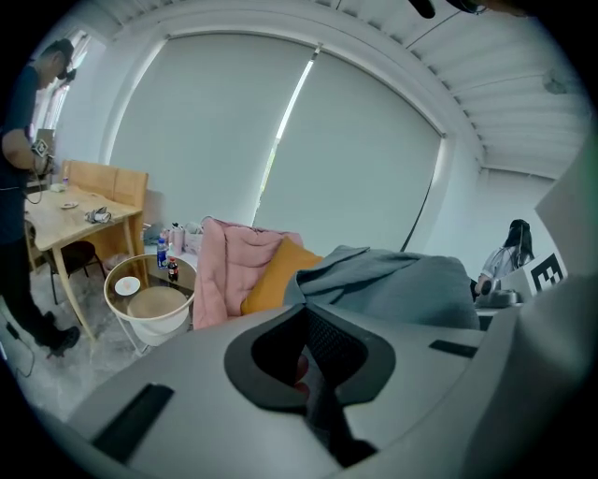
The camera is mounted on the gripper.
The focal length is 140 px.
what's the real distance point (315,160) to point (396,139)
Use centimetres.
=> 94.5 centimetres
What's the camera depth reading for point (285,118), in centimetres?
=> 90.5 centimetres
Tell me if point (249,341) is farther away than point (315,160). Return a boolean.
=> false
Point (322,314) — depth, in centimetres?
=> 8.7 centimetres
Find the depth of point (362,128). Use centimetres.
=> 100.7 centimetres
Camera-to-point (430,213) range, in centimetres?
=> 137.8 centimetres
